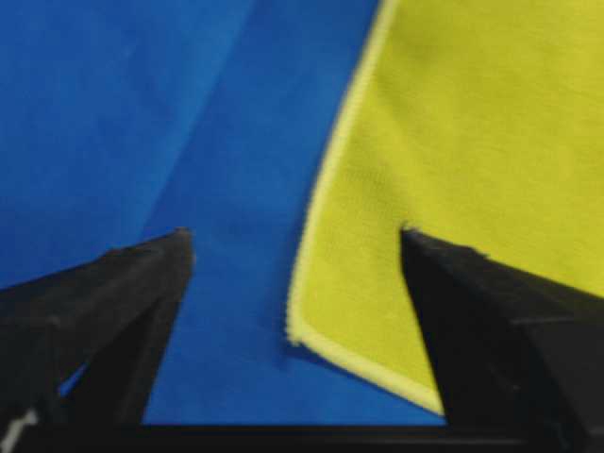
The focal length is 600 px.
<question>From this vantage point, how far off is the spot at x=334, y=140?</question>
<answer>24.5 centimetres</answer>
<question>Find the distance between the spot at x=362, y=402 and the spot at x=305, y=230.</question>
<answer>6.7 centimetres</answer>
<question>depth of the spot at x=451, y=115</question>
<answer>25.0 centimetres</answer>
